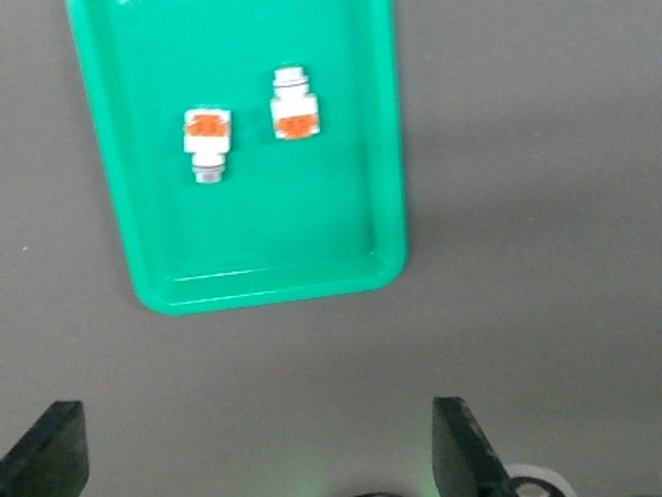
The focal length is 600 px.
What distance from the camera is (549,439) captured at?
72.2cm

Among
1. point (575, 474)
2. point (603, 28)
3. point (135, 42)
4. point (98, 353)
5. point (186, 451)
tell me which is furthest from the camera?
point (575, 474)

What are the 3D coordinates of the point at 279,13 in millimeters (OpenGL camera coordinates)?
(-45, 207, -508)

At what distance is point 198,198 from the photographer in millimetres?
567

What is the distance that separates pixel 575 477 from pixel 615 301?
9.41 inches

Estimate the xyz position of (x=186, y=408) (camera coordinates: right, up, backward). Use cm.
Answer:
(-16.1, -17.6, -65.9)

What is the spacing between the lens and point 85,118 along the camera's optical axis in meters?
0.526

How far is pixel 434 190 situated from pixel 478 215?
54 millimetres

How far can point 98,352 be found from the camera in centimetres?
62.1

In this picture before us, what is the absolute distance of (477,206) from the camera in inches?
23.53

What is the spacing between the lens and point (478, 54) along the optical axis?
1.769ft

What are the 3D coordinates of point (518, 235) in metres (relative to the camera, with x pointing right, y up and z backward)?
(0.190, 0.014, -0.615)

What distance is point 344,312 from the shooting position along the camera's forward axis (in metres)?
0.630

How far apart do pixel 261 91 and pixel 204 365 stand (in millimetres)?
298

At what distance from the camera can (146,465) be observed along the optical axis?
2.245 ft

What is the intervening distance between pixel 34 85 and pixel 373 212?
1.098 ft

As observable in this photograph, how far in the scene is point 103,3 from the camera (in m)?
0.485

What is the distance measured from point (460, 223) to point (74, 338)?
0.416 metres

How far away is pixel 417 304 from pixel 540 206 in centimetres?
15.9

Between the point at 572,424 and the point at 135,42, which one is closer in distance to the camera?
the point at 135,42

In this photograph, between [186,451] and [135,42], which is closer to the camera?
[135,42]

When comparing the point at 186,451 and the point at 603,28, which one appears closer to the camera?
the point at 603,28

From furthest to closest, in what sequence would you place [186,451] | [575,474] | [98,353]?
[575,474] → [186,451] → [98,353]
